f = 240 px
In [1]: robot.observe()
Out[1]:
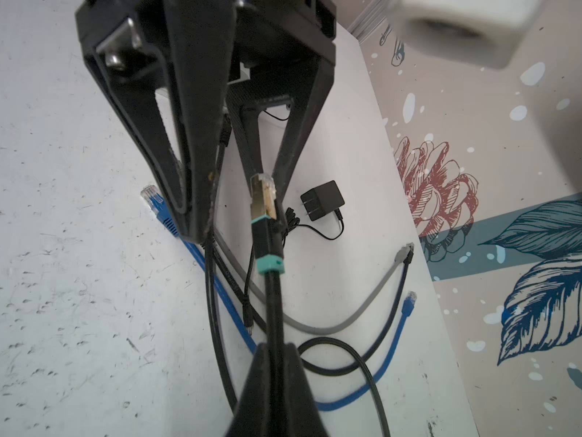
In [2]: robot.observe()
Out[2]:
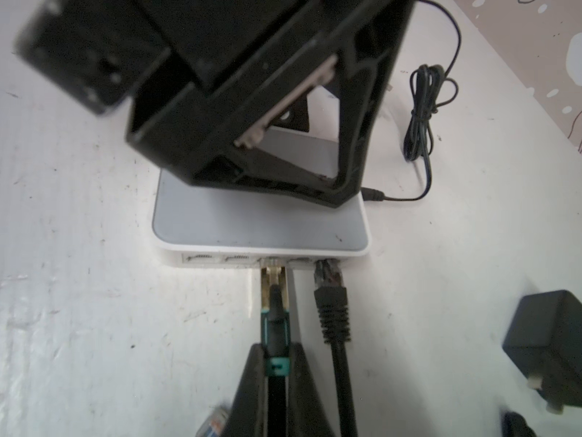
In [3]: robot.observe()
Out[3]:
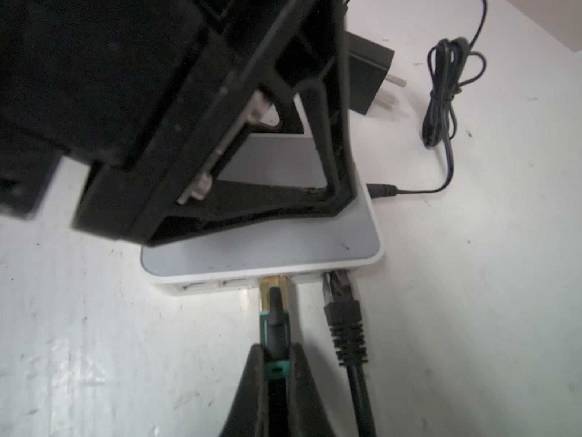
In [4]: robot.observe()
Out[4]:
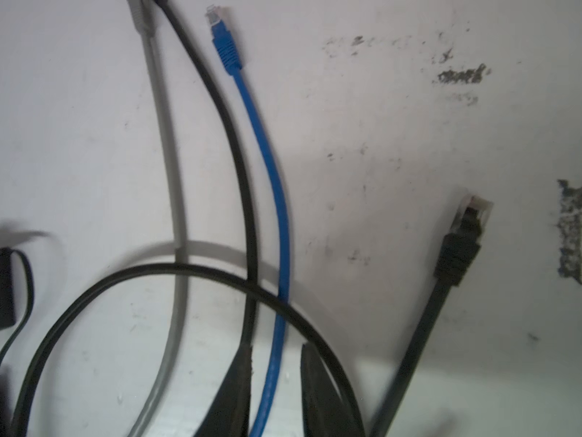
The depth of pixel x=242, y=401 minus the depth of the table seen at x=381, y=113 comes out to -8 centimeters.
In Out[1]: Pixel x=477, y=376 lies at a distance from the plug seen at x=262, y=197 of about 57 centimeters.
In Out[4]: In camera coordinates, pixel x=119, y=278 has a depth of 14 centimeters.
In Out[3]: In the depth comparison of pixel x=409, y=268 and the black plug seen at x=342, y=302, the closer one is the black plug seen at x=342, y=302.
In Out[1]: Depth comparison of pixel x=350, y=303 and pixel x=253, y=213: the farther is pixel x=350, y=303.
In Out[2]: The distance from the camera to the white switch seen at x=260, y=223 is 11 centimeters.
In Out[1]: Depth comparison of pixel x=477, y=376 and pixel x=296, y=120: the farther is pixel x=477, y=376.
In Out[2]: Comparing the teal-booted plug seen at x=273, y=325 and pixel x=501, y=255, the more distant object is pixel x=501, y=255.
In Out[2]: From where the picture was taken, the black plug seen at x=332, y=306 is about 11 centimeters away.
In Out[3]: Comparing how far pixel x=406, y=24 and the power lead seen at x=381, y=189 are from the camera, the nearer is the power lead seen at x=381, y=189.
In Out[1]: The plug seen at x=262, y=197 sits 11 centimeters from the camera.
